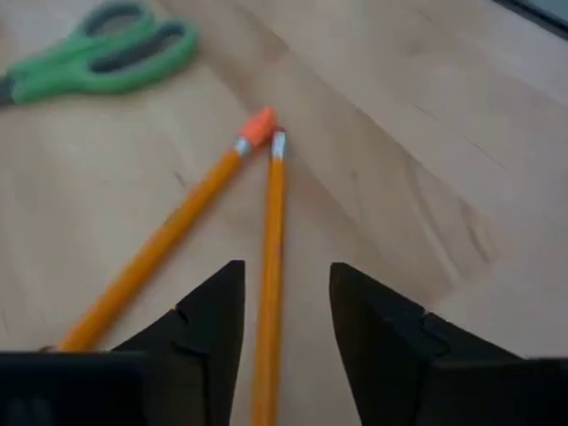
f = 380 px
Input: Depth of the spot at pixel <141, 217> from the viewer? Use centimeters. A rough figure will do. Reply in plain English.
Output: The spot at pixel <141, 217> appears at a camera distance of 15 cm.
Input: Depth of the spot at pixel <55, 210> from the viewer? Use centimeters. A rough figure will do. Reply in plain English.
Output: The spot at pixel <55, 210> appears at a camera distance of 15 cm.
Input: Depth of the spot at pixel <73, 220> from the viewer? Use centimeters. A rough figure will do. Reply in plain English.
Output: The spot at pixel <73, 220> appears at a camera distance of 15 cm.
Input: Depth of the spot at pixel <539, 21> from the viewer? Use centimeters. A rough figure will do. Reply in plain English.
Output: The spot at pixel <539, 21> appears at a camera distance of 25 cm.
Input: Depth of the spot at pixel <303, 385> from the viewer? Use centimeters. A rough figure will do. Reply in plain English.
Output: The spot at pixel <303, 385> appears at a camera distance of 12 cm.
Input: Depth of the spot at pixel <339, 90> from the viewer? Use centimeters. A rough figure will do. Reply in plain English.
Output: The spot at pixel <339, 90> appears at a camera distance of 21 cm.
